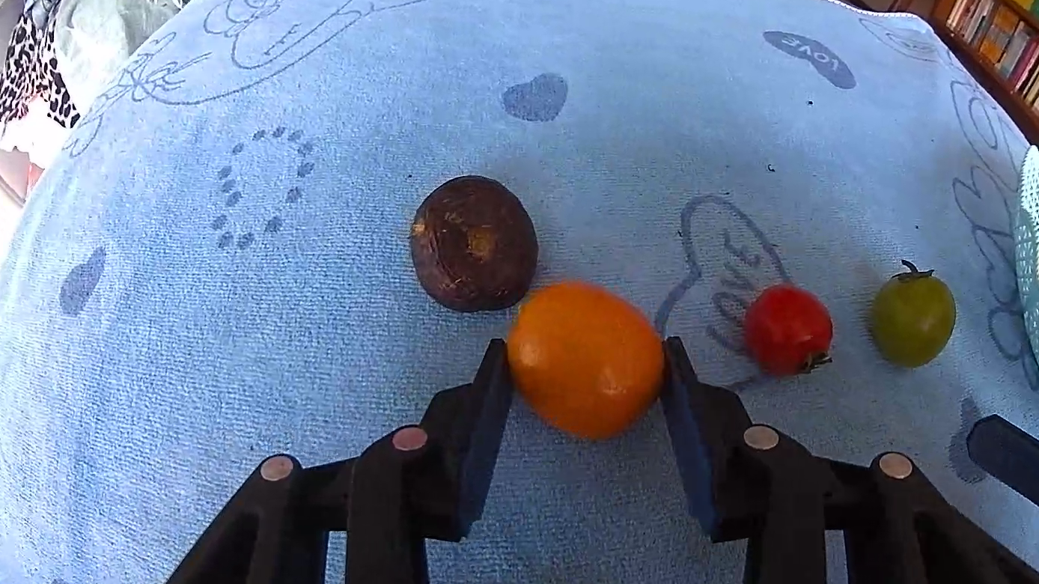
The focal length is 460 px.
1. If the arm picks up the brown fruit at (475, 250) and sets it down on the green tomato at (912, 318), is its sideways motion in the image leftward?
no
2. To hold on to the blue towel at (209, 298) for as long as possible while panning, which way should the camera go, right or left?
left
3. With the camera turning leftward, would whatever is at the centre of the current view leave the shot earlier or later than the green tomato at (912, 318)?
later
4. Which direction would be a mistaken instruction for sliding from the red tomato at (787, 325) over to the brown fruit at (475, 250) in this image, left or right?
right
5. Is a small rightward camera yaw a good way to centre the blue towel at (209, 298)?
no
